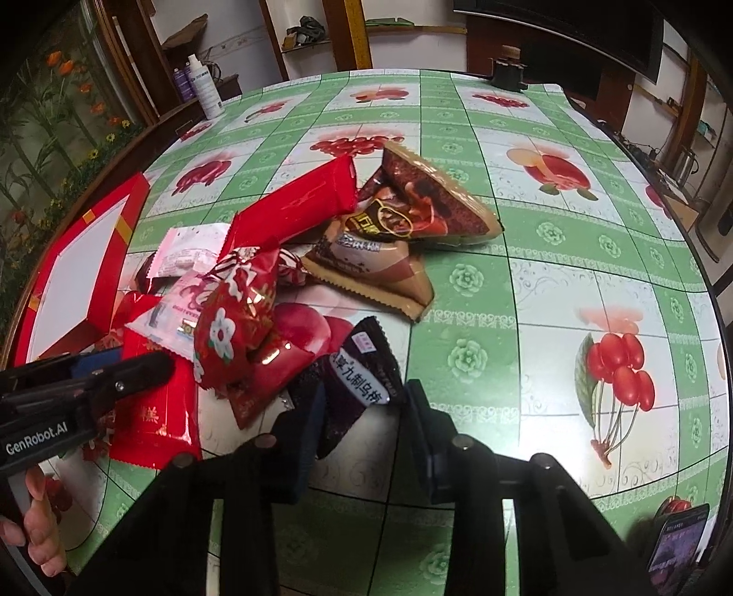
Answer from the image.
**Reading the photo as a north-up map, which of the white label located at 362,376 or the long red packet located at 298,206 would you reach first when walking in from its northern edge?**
The long red packet.

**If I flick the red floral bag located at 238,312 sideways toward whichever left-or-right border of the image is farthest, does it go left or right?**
Right.

